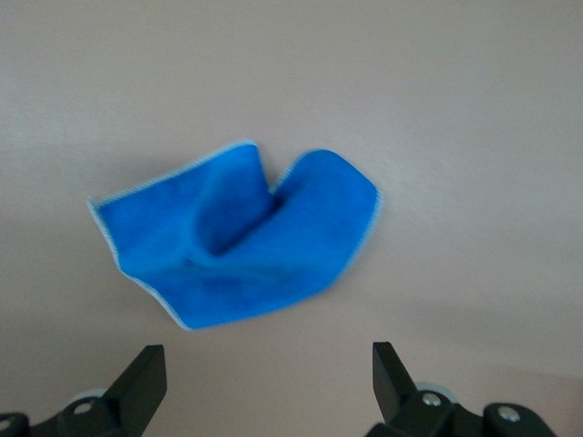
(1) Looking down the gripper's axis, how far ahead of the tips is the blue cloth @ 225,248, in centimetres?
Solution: It's 12.0cm.
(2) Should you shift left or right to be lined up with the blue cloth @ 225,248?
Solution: The blue cloth @ 225,248? left.
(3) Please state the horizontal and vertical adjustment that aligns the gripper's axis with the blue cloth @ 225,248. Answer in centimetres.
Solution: The gripper should go 4.2cm left and 2.4cm up.
